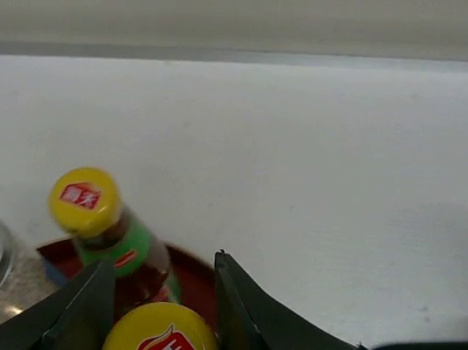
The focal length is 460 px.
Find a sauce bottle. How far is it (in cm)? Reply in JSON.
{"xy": [87, 207], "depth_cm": 20.9}
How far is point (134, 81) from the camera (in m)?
0.491
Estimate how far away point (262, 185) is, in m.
0.417
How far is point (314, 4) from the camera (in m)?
0.441
